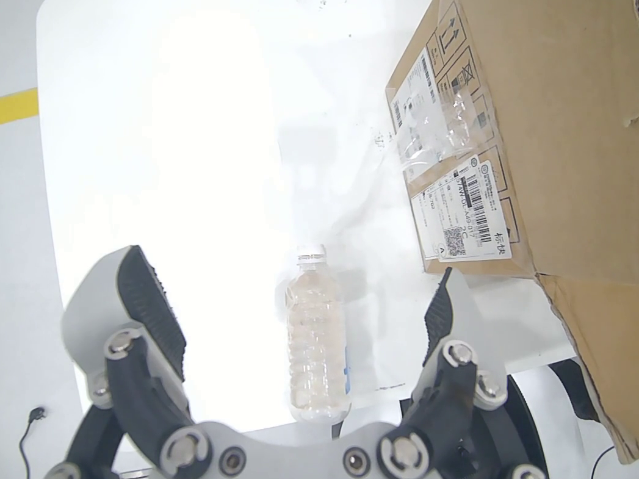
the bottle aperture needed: 6.4cm
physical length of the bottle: 17.5cm
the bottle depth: 31.2cm
